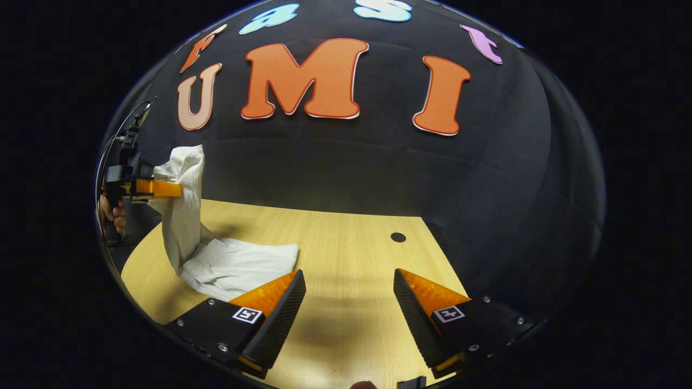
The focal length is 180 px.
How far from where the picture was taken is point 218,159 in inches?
20.28

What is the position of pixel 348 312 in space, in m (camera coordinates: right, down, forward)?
(0.003, 0.272, 0.293)

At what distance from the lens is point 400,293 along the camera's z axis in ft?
0.388

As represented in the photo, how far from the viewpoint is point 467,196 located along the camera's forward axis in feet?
1.840

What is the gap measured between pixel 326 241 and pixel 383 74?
1.907 ft

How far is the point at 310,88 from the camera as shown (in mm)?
369

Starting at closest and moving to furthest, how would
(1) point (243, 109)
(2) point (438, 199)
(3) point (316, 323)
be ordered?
(3) point (316, 323) < (1) point (243, 109) < (2) point (438, 199)

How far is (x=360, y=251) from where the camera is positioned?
490mm

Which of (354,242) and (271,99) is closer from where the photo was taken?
(271,99)

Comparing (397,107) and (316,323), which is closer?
(316,323)

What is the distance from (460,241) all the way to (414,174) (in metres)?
0.427

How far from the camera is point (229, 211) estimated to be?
64.4cm

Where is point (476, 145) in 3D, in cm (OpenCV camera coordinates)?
(44.0, -20.6, 44.3)

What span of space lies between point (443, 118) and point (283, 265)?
0.636 m

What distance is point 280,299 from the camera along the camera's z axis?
92mm

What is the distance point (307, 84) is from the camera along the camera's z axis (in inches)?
14.06

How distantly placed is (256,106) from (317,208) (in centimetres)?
47.3

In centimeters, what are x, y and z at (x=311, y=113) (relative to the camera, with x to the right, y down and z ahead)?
(-10.0, -26.8, 41.9)

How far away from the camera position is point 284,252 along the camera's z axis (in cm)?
43.0

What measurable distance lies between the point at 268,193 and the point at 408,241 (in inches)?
21.83

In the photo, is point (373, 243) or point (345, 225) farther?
point (345, 225)

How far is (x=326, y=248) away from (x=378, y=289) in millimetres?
206

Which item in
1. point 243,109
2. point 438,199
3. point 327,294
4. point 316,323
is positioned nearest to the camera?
point 316,323
